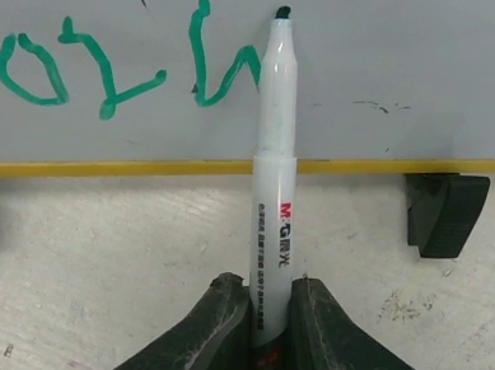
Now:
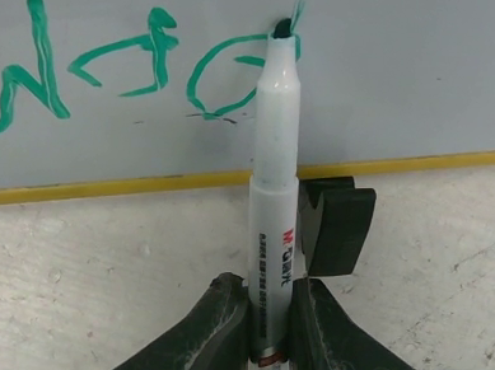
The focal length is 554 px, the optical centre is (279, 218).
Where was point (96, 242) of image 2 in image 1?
[237, 218]
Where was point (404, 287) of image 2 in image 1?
[494, 274]
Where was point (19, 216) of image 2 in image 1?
[176, 193]
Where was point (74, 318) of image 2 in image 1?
hidden
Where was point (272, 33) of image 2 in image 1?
moved
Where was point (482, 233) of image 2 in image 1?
out of view
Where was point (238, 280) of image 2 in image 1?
on the gripper
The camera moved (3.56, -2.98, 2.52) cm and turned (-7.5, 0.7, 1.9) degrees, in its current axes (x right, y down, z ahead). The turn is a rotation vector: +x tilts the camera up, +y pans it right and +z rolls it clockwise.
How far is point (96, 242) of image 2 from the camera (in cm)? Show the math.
Match in image 1: (237, 218)
Lens distortion: small
Without the rotation = (237, 218) rotated by (7.5, -0.7, -1.9) degrees = (229, 147)
Parallax in x = 229 - 96 = 133 px
Pixels from centre = 229 - 279 = -50 px
Depth = (focal length * move right - pixels from centre * move ahead) / parallax = (554 * 3.56 - (-50) * 2.52) / 133 = (1972.24 - (-126)) / 133 = 2098.24 / 133 = 15.8 cm
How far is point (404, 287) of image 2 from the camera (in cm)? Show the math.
Match in image 1: (494, 274)
Lens distortion: small
Without the rotation = (494, 274) rotated by (7.5, -0.7, -1.9) degrees = (486, 194)
Parallax in y = 194 - 287 = -93 px
Pixels from centre = 194 - 218 = -24 px
Depth = (focal length * move down - pixels from centre * move ahead) / parallax = (554 * (-2.98) - (-24) * 2.52) / (-93) = (-1650.92 - (-60.48)) / (-93) = -1590.44 / (-93) = 17.1 cm
